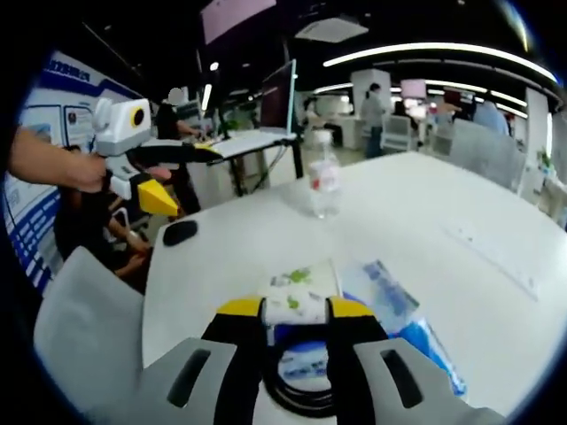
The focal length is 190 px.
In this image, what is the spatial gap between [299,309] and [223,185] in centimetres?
173.6

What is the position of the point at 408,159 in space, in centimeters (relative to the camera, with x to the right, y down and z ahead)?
(52.8, -25.5, 70.8)

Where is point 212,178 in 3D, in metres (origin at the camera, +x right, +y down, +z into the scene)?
(-0.766, -0.358, 1.651)

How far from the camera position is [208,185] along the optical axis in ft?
5.507

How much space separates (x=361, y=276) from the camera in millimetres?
238

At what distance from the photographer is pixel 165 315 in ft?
0.698

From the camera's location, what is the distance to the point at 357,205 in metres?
0.423

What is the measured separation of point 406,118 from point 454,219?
99.58 inches

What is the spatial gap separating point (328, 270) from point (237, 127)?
3.021m

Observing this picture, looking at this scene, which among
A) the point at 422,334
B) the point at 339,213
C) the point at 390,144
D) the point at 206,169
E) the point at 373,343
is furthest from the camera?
the point at 390,144

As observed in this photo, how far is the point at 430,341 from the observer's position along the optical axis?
0.138 m

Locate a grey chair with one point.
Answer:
[80,327]

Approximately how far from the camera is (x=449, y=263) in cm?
22.5

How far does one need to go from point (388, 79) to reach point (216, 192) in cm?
535.4

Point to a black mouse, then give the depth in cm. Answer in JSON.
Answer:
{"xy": [180, 232], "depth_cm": 38.7}

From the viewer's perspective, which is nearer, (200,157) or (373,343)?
(373,343)

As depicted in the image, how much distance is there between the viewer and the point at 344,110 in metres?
4.436

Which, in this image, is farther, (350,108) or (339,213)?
(350,108)

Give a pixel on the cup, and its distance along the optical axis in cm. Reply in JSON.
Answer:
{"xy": [297, 297], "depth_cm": 16.5}

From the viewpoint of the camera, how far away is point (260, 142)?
52.2 centimetres
